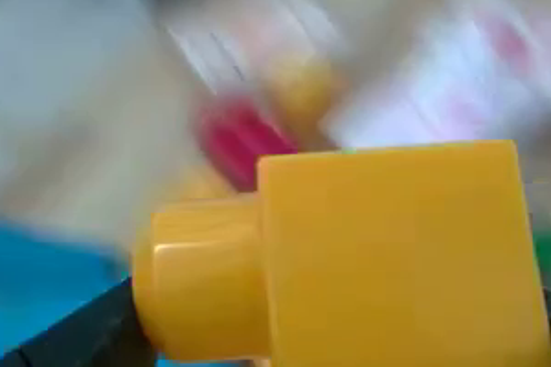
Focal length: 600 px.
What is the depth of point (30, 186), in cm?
33.3
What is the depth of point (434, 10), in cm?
40.1
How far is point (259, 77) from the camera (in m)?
0.344
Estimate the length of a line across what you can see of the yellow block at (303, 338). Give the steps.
Actual size ~ 5.5 cm
Edges: (153, 343), (547, 330)
Size in pixels = sqrt((547 - 153)**2 + (343 - 330)**2) = 394 px
